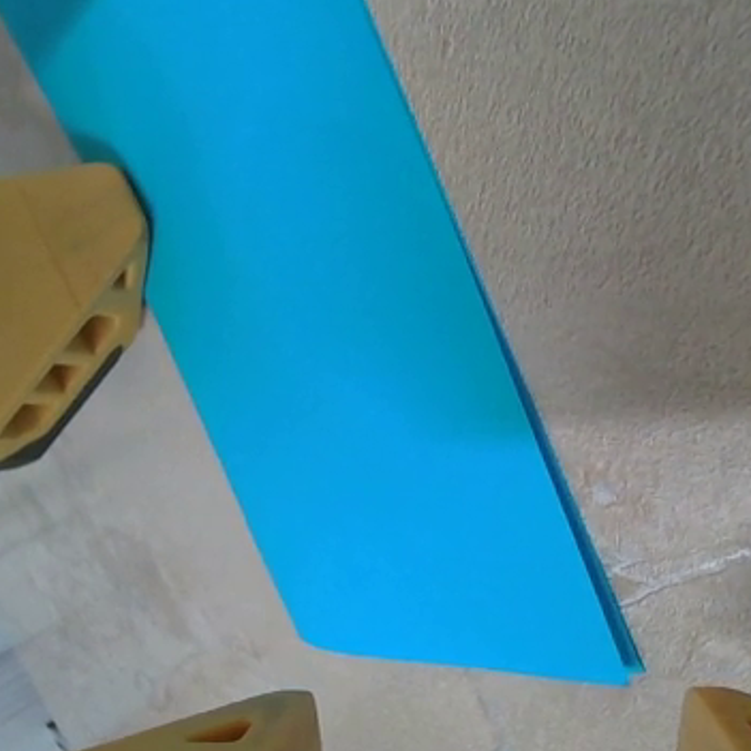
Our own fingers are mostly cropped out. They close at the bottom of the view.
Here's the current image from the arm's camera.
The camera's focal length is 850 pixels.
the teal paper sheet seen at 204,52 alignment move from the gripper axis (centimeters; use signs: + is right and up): (-4.5, 6.6)
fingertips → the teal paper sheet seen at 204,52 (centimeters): 10.4
